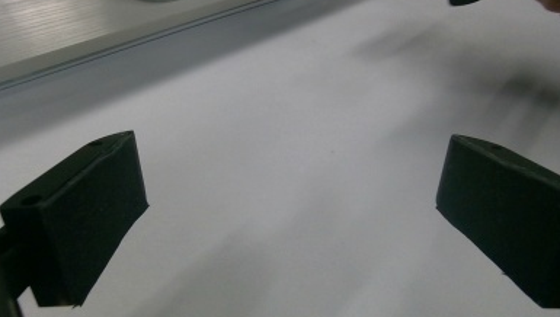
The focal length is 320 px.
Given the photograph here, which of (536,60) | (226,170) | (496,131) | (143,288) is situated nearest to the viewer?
(143,288)

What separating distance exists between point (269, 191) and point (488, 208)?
10.1 cm

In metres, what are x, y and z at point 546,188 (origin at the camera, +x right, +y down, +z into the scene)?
(0.056, 0.006, 0.068)

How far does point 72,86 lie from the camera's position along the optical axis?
7.35 inches

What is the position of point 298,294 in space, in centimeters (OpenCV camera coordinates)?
(0.8, 5.7, 13.4)

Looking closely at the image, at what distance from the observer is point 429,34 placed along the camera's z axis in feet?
0.982

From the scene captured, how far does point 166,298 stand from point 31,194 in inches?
3.27

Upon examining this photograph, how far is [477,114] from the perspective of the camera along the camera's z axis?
234mm

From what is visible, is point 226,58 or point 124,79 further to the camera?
point 226,58

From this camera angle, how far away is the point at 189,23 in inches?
9.38

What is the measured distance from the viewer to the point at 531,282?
0.072 metres

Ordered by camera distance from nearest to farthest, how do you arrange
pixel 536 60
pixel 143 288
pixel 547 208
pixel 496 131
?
1. pixel 547 208
2. pixel 143 288
3. pixel 496 131
4. pixel 536 60

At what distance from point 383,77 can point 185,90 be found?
0.147 m

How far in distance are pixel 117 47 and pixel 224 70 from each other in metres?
0.074

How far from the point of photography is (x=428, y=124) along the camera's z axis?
21.8 centimetres

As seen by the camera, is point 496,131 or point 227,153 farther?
point 496,131

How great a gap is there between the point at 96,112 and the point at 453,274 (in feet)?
0.674

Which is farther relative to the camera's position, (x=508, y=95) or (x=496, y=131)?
(x=508, y=95)

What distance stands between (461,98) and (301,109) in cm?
13.0

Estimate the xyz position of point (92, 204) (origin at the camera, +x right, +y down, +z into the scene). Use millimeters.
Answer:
(-40, 10, 66)

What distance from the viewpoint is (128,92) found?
192 millimetres

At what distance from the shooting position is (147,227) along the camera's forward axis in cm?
14.2

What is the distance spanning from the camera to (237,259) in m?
0.139
